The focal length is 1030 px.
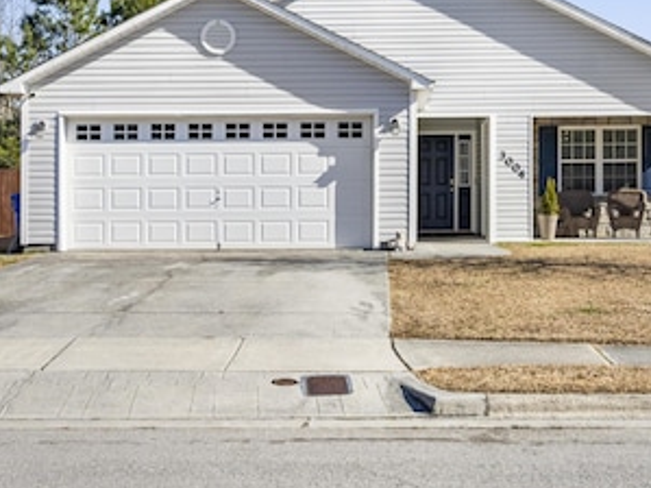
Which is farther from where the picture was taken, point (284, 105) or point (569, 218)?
point (569, 218)

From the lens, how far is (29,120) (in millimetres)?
18688

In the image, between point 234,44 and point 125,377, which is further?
point 234,44

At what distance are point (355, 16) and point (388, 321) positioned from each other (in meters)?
11.9

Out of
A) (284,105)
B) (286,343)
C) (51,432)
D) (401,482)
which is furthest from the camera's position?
(284,105)

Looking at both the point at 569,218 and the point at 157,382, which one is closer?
the point at 157,382

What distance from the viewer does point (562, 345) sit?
10341mm

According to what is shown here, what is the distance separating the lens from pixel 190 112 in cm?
1863

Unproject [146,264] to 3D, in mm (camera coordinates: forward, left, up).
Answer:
(16814, 2881, -323)

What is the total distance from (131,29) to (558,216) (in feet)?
32.3

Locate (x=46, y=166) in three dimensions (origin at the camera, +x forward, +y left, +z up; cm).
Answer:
(1874, 504, 141)

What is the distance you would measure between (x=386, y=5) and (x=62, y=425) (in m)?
15.9

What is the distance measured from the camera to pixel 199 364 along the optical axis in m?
9.64

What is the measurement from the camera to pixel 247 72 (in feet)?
61.4

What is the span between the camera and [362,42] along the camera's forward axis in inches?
873

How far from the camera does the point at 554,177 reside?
2248 centimetres

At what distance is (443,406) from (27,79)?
12.9 metres

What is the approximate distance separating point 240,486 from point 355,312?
6.11 meters

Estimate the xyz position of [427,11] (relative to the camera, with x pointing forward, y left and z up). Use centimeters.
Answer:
(2202, -221, 502)

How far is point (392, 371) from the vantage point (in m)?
9.37

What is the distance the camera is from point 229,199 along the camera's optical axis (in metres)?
18.8

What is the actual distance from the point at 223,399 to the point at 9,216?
73.5 ft

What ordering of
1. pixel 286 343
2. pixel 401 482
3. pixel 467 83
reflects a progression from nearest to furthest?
pixel 401 482 < pixel 286 343 < pixel 467 83
